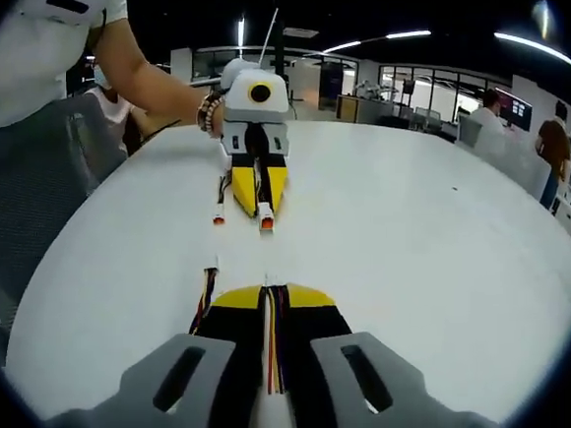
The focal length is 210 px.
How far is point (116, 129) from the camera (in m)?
0.330
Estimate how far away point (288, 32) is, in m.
4.355
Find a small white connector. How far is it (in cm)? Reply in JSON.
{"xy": [266, 216], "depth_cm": 17.2}
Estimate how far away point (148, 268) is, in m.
0.132
